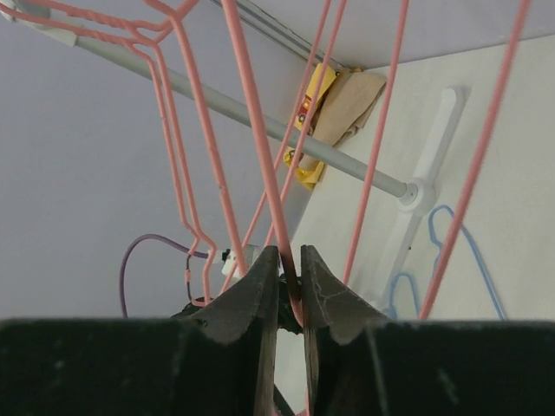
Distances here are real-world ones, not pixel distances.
Euclidean point column 453, row 77–point column 481, row 315: 39.3 centimeters.
Euclidean point column 405, row 35–point column 540, row 225: 40.7 centimeters.
Euclidean point column 155, row 171–point column 454, row 69: 60.6 centimeters.
depth gap point column 405, row 35 vs point column 427, row 355: 62.0 centimeters.
